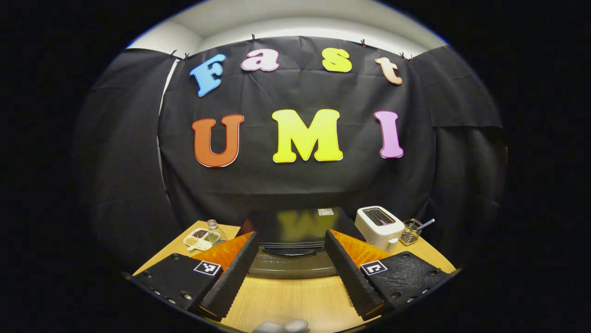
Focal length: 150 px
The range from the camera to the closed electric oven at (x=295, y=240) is twenty-nine centimetres.
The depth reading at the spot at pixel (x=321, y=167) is seventy centimetres.
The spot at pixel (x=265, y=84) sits sixty-three centimetres from the camera.
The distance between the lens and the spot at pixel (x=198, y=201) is sixty-nine centimetres.
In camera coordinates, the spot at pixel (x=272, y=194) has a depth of seventy centimetres.
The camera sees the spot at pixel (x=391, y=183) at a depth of seventy centimetres.
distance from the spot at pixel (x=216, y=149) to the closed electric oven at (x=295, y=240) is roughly sixty-two centimetres
